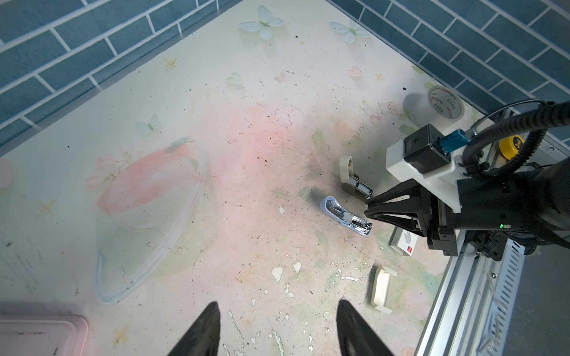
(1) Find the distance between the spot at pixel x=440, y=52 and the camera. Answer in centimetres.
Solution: 53.3 centimetres.
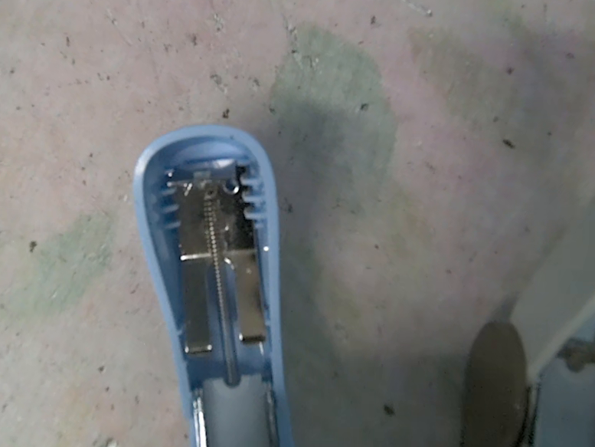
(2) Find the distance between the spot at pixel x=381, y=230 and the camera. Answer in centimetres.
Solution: 13.8 centimetres.
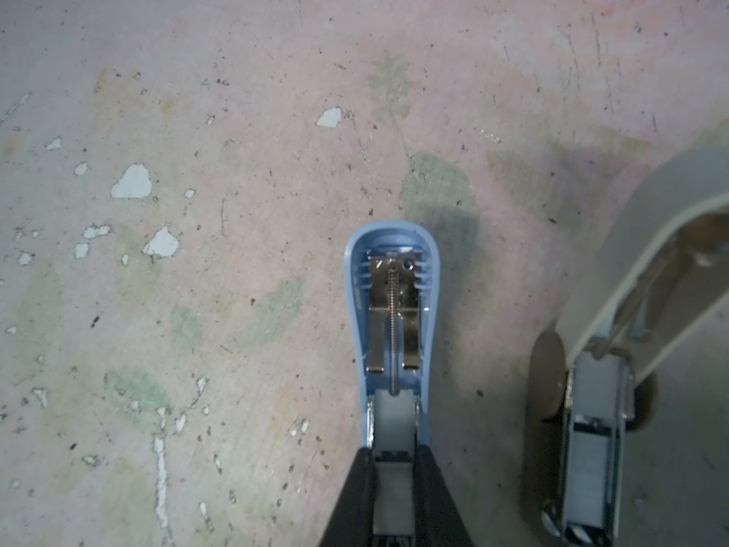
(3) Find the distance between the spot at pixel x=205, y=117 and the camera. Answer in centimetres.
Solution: 16.1 centimetres.
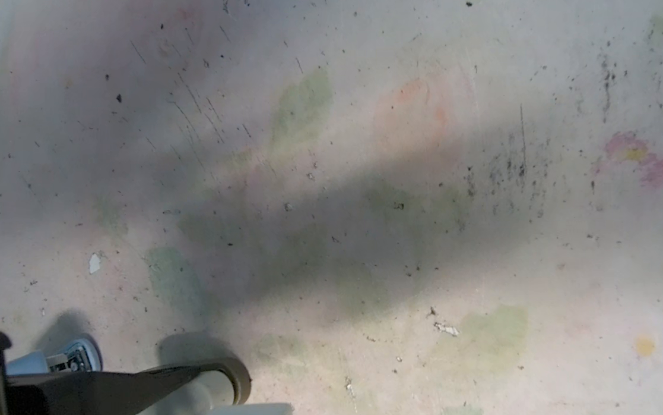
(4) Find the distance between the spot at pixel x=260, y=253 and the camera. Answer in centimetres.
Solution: 22.8 centimetres.
